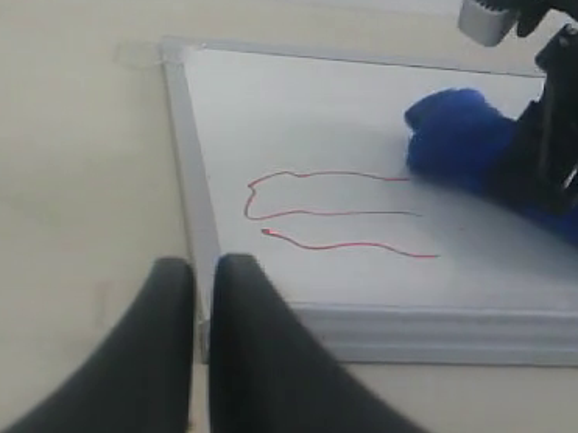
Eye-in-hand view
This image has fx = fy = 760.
From where this photo was taken, how far away is pixel column 114, row 184 in cm? A rough figure will do. Leave out the unit.
Answer: 43
From the camera, how far is pixel column 418, row 402 in cm? A rough figure will do. Leave out the unit.
Answer: 35
Looking at this photo, what's the depth of pixel column 72, row 78 in cm? A rough figure will do. Leave out the unit.
Answer: 51
I want to know how far pixel column 413, row 299 is from the camera. (Unit: cm) A rough figure will do. Leave out the unit.
Answer: 39
How far off is pixel column 433, row 362 from whoever took this picture in cm? A rough figure will do. Leave out the unit.
Answer: 37
